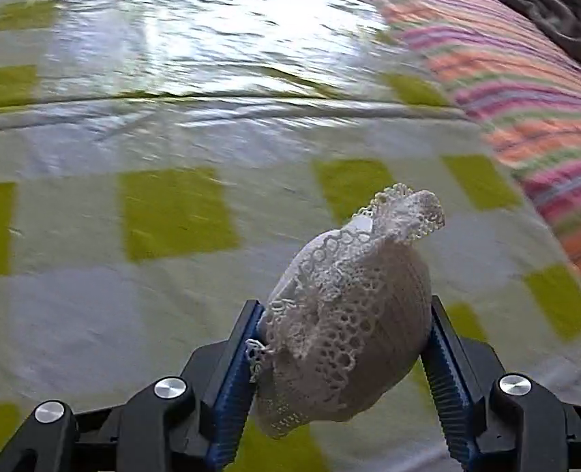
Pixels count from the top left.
0.5 m — is the tabletop seen at [84, 59] closer than that to the camera? Return JSON.
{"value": true}
0.3 m — is point [578, 70] closer than that to the camera? Return JSON.
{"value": false}
0.17 m — is point [276, 194] closer than that to the camera? Return JSON.
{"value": false}
0.1 m — is point [221, 39] closer than that to the camera? Return JSON.
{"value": false}
0.33 m — is point [164, 351] closer than that to the camera? Return JSON.
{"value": true}
0.056 m — is point [389, 251] closer than that to the camera? Return JSON.
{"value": false}
